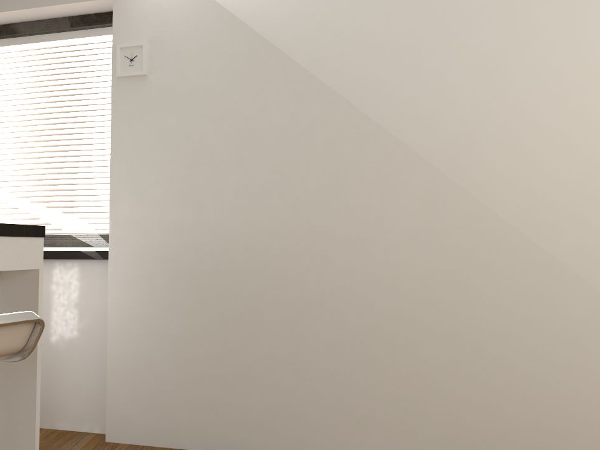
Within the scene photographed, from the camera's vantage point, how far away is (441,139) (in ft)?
8.56

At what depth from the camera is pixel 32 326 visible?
1.59 meters

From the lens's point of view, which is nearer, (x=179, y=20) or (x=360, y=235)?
(x=360, y=235)

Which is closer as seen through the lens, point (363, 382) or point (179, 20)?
point (363, 382)

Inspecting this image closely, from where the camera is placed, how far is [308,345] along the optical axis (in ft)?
8.97

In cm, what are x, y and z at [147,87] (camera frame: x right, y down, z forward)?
(-82, -74, 302)

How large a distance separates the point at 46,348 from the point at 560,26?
3178 mm

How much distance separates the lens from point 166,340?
2930 mm

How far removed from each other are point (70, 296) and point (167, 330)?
0.71 meters

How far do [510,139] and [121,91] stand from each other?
204 cm

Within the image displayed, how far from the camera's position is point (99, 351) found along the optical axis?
10.4 feet

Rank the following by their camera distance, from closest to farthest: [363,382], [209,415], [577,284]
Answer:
[577,284] < [363,382] < [209,415]

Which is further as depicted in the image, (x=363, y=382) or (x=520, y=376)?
(x=363, y=382)

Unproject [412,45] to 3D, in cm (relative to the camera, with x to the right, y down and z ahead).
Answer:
(54, -86, 266)

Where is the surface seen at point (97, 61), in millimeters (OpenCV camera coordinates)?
(-4434, -3567, 12217)

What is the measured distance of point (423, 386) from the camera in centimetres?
259

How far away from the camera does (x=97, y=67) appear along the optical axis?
12211mm

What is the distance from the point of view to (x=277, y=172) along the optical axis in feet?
9.22

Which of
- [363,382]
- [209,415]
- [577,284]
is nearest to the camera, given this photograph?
[577,284]

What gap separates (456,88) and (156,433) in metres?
2.30

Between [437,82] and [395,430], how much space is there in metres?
1.65

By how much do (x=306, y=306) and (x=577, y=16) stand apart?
1.82m

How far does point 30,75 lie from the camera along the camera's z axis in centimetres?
359
